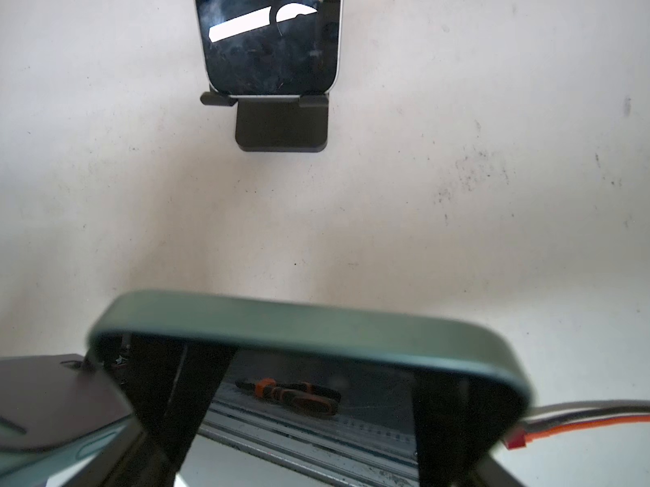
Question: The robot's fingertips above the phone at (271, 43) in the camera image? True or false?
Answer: false

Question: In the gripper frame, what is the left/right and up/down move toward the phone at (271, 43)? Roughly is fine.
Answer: left 1 cm, up 11 cm

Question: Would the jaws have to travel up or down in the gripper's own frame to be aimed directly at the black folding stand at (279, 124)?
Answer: up

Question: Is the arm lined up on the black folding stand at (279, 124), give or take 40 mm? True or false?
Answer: false

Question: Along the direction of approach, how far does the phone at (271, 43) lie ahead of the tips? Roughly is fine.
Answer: 11 cm

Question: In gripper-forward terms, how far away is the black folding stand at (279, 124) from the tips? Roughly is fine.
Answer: 17 cm

